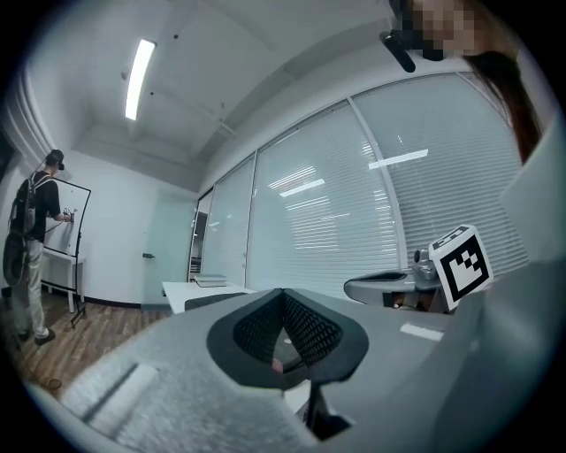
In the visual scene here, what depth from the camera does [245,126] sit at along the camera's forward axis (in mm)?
2025

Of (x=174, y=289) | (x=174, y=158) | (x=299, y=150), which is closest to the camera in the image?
(x=174, y=289)

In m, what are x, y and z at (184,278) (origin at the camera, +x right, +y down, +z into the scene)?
(-1.984, 1.082, 2.238)

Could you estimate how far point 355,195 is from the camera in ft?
2.27

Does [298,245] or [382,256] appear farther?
[298,245]

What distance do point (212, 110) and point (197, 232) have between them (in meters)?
2.41

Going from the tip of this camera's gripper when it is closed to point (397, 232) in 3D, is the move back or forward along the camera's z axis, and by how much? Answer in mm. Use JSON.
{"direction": "forward", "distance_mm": 398}

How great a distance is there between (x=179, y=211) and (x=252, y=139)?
2108 mm

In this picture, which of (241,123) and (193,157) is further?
(193,157)

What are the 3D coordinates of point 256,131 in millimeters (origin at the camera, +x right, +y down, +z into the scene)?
(-385, -1346, 1679)

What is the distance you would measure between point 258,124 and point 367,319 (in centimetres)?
230.0

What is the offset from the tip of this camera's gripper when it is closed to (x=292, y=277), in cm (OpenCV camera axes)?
(5.3, 28.7, 71.8)

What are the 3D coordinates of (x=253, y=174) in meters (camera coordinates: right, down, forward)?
(-0.320, -0.546, 1.389)

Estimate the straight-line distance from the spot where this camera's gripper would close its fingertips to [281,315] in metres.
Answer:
0.03

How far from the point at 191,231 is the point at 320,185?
281.5 cm

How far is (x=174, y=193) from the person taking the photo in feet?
7.78

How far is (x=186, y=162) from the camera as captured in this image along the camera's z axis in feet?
8.63

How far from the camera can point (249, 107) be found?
1889 millimetres

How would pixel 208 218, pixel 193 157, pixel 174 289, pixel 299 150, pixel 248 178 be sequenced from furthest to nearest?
pixel 193 157 > pixel 208 218 > pixel 248 178 > pixel 299 150 > pixel 174 289

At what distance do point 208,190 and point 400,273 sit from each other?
113.77 inches

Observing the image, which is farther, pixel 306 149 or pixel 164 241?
pixel 164 241

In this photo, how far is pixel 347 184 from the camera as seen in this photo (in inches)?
28.91

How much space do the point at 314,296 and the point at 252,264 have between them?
107.8cm

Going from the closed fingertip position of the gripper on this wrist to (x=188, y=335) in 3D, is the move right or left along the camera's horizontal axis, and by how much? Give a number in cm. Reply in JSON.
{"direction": "left", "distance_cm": 5.2}

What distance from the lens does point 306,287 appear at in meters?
0.75

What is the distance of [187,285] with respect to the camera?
869 mm

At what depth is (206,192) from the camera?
2460 mm
